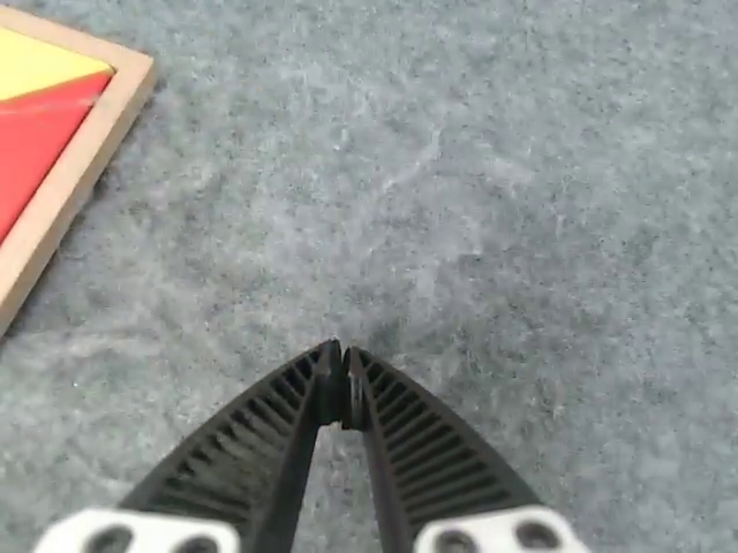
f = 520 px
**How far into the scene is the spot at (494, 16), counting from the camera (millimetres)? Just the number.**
222

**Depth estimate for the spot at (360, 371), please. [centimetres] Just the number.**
11.8

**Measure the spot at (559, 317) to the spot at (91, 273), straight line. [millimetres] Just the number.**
153

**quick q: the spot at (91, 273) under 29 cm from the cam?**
yep

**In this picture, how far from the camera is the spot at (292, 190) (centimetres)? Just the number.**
18.4

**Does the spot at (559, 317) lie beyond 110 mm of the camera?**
yep

